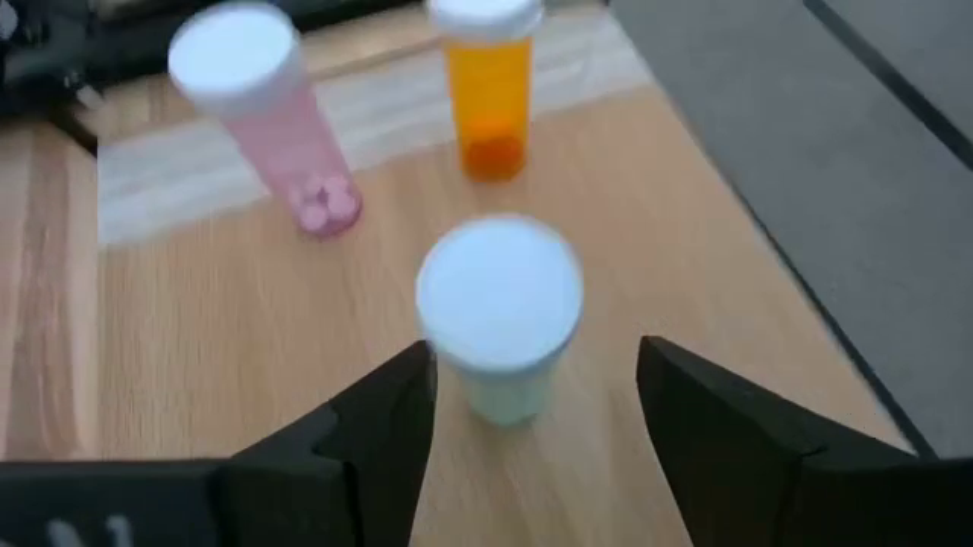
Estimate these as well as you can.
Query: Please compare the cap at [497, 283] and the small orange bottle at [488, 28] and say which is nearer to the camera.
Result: The cap sits closer.
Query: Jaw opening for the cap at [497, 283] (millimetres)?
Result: Close to 25 mm.
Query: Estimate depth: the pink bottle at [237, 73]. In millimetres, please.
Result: The pink bottle at [237, 73] sits about 98 mm away.
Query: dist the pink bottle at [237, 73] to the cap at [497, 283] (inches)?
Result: approx 2.8 in
